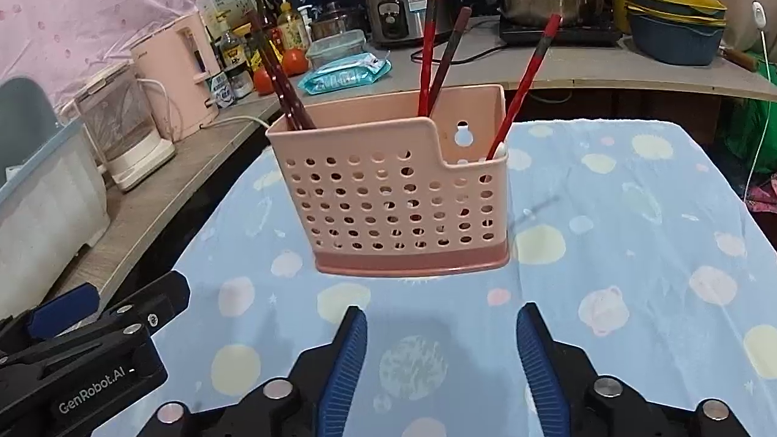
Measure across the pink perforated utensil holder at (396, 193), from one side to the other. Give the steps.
True size: about 15.9 cm
Edges: (383, 95), (401, 276)
Apparent size = sqrt((401 - 383)^2 + (276 - 95)^2) = 182 px
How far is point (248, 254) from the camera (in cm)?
38.2
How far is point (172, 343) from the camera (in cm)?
29.7
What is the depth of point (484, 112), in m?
0.31
